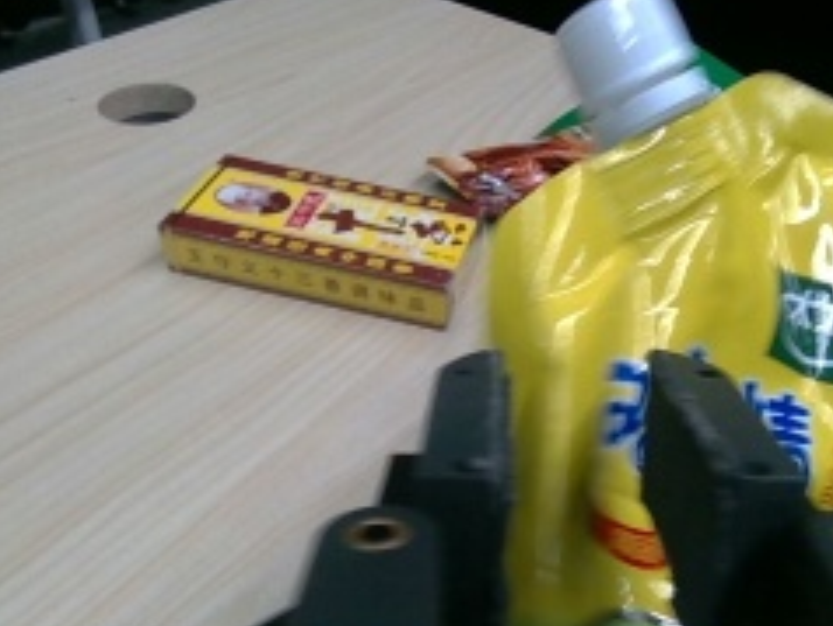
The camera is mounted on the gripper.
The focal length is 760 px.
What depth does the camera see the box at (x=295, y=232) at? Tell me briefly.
The estimated depth of the box at (x=295, y=232) from the camera is 30.9 cm.
